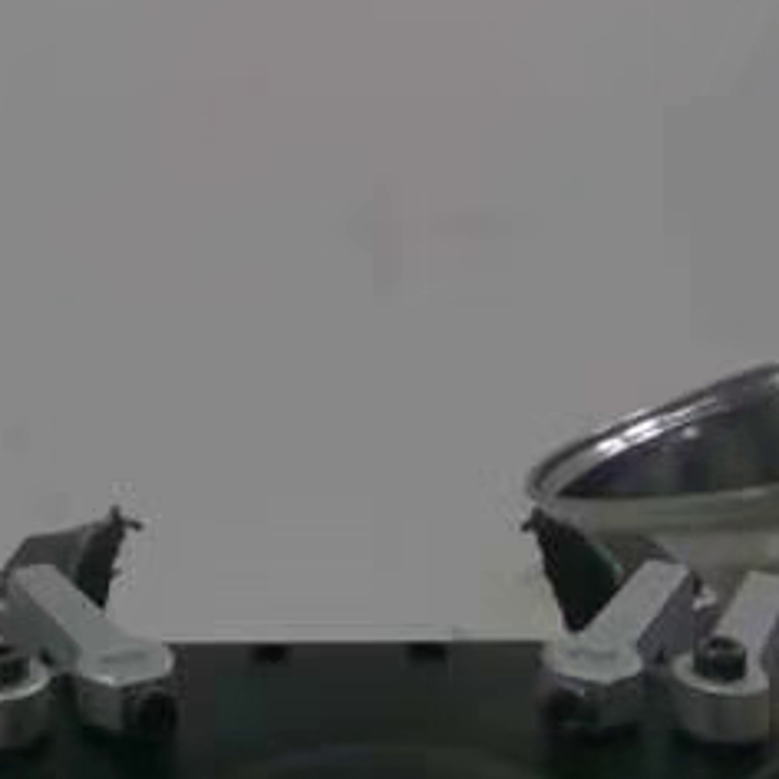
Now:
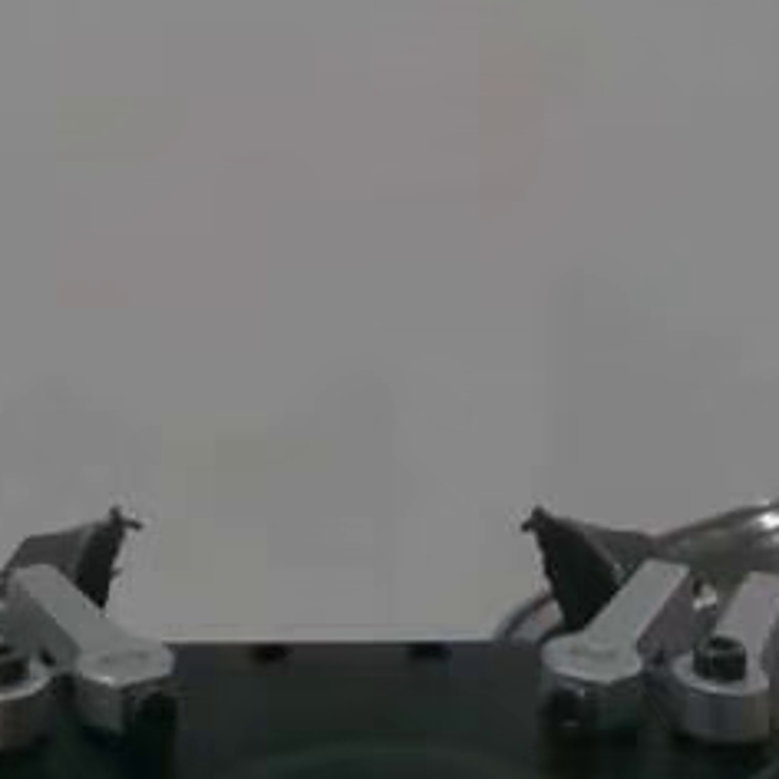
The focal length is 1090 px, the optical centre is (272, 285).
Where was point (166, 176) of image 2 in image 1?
[196, 76]
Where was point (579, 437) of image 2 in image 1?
[604, 321]
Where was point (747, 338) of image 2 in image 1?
[768, 221]
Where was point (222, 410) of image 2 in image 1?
[258, 302]
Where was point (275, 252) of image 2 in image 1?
[305, 148]
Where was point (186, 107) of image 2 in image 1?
[213, 8]
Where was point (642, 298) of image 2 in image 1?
[664, 185]
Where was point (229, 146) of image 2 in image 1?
[256, 46]
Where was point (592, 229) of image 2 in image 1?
[614, 118]
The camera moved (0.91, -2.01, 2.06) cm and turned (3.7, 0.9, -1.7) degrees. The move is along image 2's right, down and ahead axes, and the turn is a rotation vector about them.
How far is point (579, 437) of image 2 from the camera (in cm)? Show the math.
Match in image 1: (604, 321)
Lens distortion: small
Without the rotation = (604, 321) rotated by (-3.7, -0.9, 1.7) degrees = (585, 401)
Disparity in y = 401 - 437 = -36 px
Pixels from centre = 401 - 285 = 116 px
Depth = (focal length · move down - pixels from centre · move ahead) / disparity = (1090 · (-2.01) - 116 · 2.06) / (-36) = (-2190.9 - 238.96) / (-36) = -2429.86 / (-36) = 67.5 cm
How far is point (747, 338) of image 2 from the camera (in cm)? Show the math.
Match in image 1: (768, 221)
Lens distortion: small
Without the rotation = (768, 221) rotated by (-3.7, -0.9, 1.7) degrees = (747, 306)
Disparity in y = 306 - 338 = -32 px
Pixels from centre = 306 - 285 = 21 px
Depth = (focal length · move down - pixels from centre · move ahead) / disparity = (1090 · (-2.01) - 21 · 2.06) / (-32) = (-2190.9 - 43.26) / (-32) = -2234.16 / (-32) = 69.8 cm
